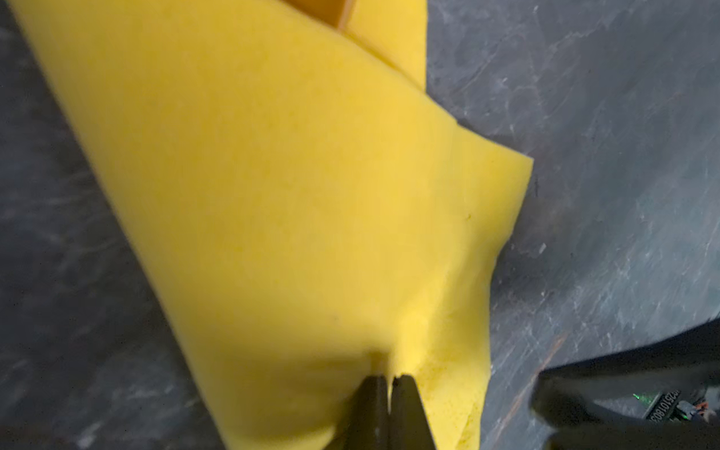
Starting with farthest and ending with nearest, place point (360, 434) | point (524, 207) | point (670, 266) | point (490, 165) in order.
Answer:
point (670, 266), point (524, 207), point (490, 165), point (360, 434)

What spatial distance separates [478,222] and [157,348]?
85mm

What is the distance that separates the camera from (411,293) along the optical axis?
0.320 feet

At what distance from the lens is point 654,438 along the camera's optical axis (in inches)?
3.48

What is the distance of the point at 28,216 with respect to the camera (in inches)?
2.44

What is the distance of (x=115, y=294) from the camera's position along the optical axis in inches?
2.84

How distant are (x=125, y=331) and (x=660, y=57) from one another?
211 millimetres

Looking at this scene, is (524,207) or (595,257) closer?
(524,207)

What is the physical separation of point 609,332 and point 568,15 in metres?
0.17

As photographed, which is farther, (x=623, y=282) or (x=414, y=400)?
(x=623, y=282)

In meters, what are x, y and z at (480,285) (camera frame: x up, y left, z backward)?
(-0.018, -0.039, -0.124)

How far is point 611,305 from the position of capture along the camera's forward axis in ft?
0.66

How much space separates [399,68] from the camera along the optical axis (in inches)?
2.95

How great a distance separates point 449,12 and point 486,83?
23mm

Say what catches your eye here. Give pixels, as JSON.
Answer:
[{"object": "napkin", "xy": [276, 147]}]

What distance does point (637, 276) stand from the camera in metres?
0.21

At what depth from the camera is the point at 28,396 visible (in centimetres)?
7.1

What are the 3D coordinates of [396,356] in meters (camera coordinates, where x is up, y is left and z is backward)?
(-0.030, -0.010, -0.100)
